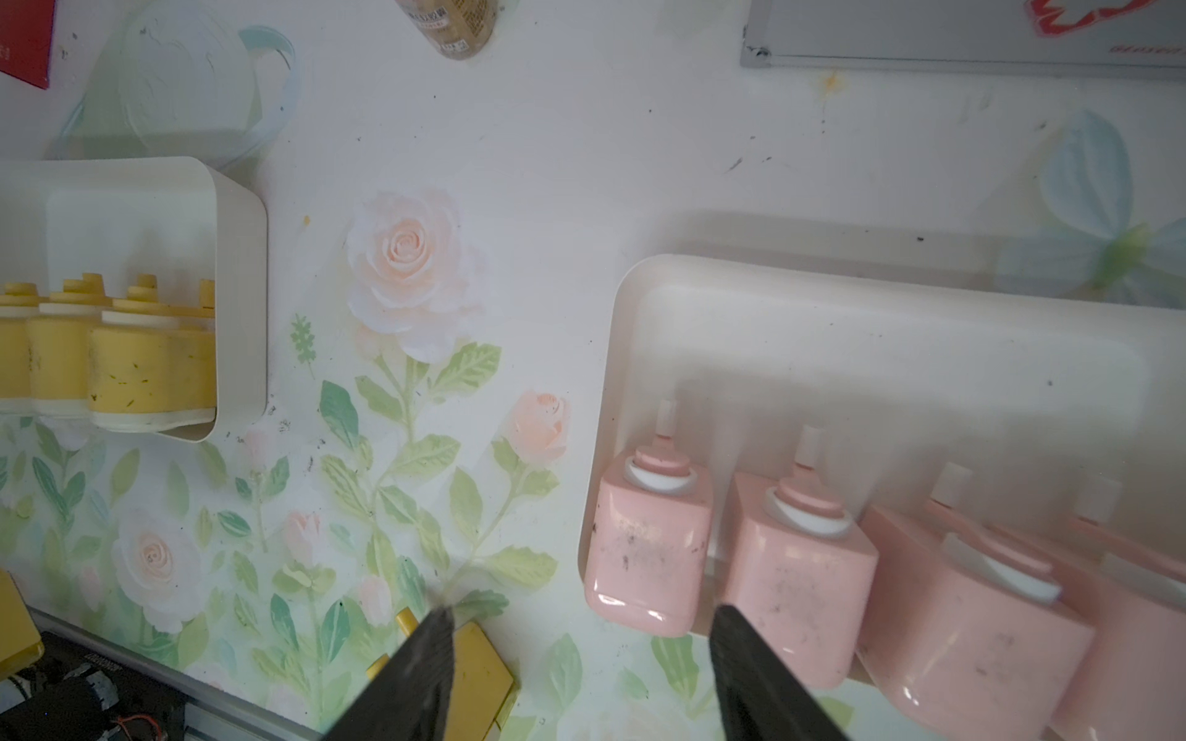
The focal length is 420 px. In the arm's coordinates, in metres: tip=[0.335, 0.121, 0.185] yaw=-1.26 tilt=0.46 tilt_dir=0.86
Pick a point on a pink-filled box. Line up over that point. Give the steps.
Pink-filled box: pixel (834, 308)
Spot straight below the gripper: (637, 490)
Gap right in the image ≈ 0.099 m
Gap up in the image ≈ 0.080 m
Image right, in the arm's axes = (cos(yaw), sin(yaw)) = (cos(-1.26), sin(-1.26)) = (0.306, -0.952)
Image up, in the arm's axes = (-sin(yaw), cos(yaw)) = (0.952, 0.306)
Move = gap right × image right + gap up × image up = 0.099 × (0.306, -0.952) + 0.080 × (0.952, 0.306) = (0.106, -0.070) m
New position = tip + move = (0.335, 0.121) + (0.106, -0.070) = (0.441, 0.051) m
Length of the move = √(0.106² + (-0.070)²) = 0.127 m
Lined up before the move (within 0.02 m)? 0.127 ≥ 0.02, so no
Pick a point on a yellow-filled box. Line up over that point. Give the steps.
Yellow-filled box: pixel (241, 289)
Spot straight below the gripper: (637, 490)
Gap right in the image ≈ -0.299 m
Gap up in the image ≈ 0.100 m
Image right, in the arm's axes = (cos(yaw), sin(yaw)) = (cos(-1.26), sin(-1.26)) = (0.306, -0.952)
Image up, in the arm's axes = (-sin(yaw), cos(yaw)) = (0.952, 0.306)
Move = gap right × image right + gap up × image up = -0.299 × (0.306, -0.952) + 0.100 × (0.952, 0.306) = (0.004, 0.315) m
New position = tip + move = (0.335, 0.121) + (0.004, 0.315) = (0.339, 0.436) m
Length of the move = √(0.004² + 0.315²) = 0.315 m
Lined up before the move (within 0.02 m)? 0.315 ≥ 0.02, so no
